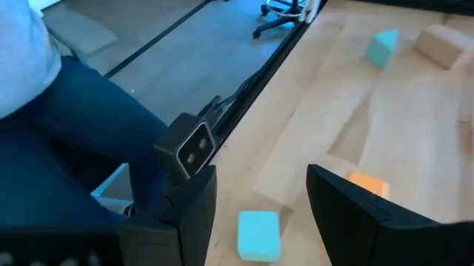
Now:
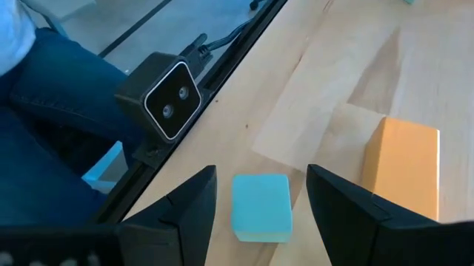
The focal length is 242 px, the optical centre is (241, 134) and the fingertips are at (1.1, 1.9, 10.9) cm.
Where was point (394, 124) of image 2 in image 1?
[357, 177]
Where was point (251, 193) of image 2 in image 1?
[251, 225]
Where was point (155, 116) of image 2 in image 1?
[182, 162]
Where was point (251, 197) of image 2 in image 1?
[251, 228]
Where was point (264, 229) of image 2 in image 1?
[259, 251]
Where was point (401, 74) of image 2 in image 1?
[371, 131]
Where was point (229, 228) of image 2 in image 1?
[234, 250]
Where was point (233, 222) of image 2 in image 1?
[238, 245]
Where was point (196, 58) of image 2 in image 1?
[212, 114]
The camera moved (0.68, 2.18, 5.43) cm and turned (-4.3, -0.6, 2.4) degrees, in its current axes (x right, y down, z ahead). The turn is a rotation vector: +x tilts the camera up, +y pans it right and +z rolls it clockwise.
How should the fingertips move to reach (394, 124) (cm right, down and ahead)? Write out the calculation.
Match in image 1: (357, 177)
Lens distortion: small
With the camera's turn undone = (357, 177) rotated by (4.3, 0.6, -2.4) degrees = (360, 154)
Shift in x = 360 − 394 = -34 px
Pixels from centre = 360 − 241 = 119 px
Depth = (focal length × move right − pixels from centre × move ahead) / shift = (242 × 0.68 − 119 × 5.43) / (-34) = (164.56 − 646.17) / (-34) = -481.61 / (-34) = 14.2 cm
Right of the camera = (x − centre x) × depth / focal length = (394 − 241) × 14.2 / 242 = 9.0 cm
Down from the camera = (y − centre y) × depth / focal length = (124 − 134) × 14.2 / 242 = -0.6 cm
From the fingertips = (right, down, depth) − fingertips = (9.0, -0.6, 14.2) − (1.1, 1.9, 10.9) = (7.9, -2.5, 3.3) cm
Is that point where the fingertips would close? no
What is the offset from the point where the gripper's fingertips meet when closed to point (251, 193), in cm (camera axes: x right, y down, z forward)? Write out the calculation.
Match in image 1: (251, 225)
Lens distortion: small, but there's too little parallax to triangulate reliably
Depth ≈ 12.5 cm
Right of the camera = (x − centre x) × depth / focal length = (251 − 241) × 12.5 / 242 = 0.5 cm
Down from the camera = (y − centre y) × depth / focal length = (193 − 134) × 12.5 / 242 = 3.0 cm
From the fingertips = (right, down, depth) − fingertips = (0.5, 3.0, 12.5) − (1.1, 1.9, 10.9) = (-0.6, 1.1, 1.6) cm
Is that point where the fingertips would close? maybe
